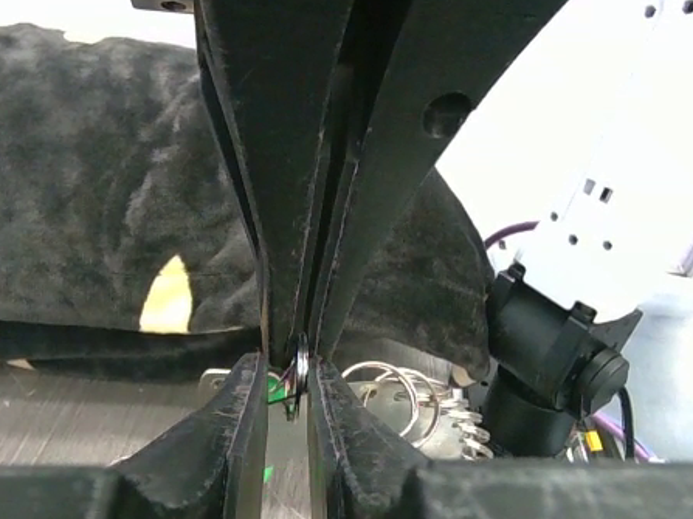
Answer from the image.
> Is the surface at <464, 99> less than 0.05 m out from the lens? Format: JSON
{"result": false}
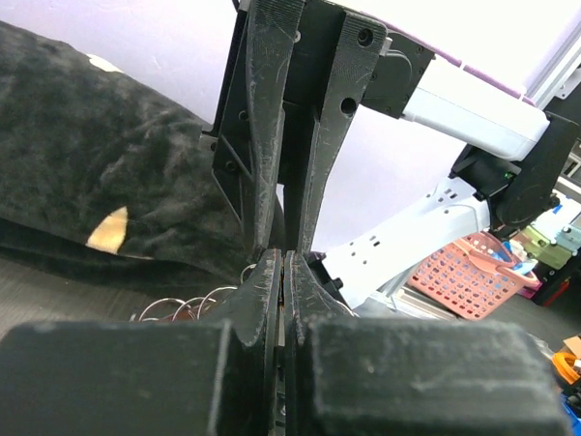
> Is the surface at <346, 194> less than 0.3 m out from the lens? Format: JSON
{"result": false}
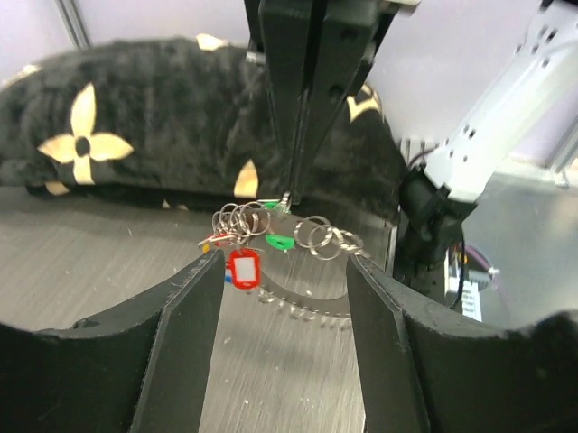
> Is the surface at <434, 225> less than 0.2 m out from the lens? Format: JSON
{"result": false}
